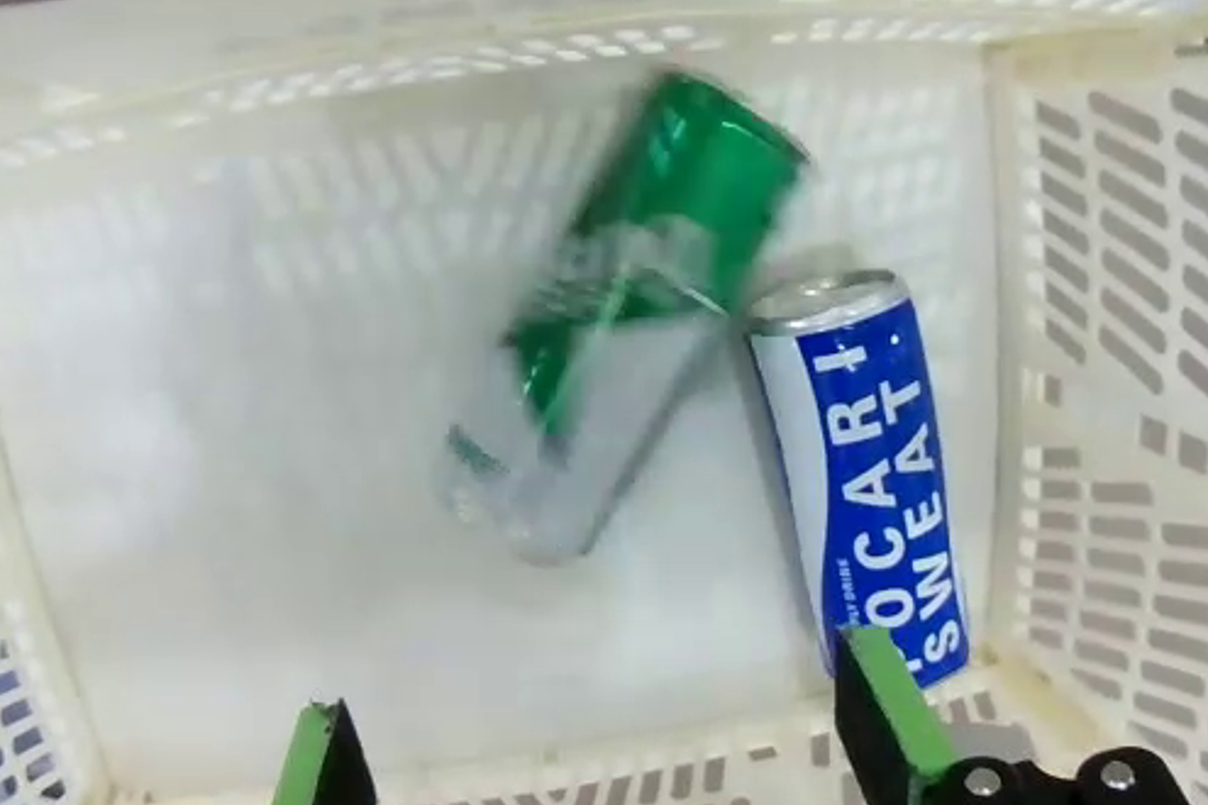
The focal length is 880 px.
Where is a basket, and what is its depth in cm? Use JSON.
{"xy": [157, 254], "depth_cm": 24.9}
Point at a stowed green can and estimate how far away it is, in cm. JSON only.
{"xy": [640, 286], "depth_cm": 23.3}
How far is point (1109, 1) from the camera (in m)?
0.147
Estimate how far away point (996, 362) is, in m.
0.284
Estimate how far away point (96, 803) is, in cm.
28.8
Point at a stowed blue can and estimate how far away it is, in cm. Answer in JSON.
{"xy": [835, 340], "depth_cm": 23.4}
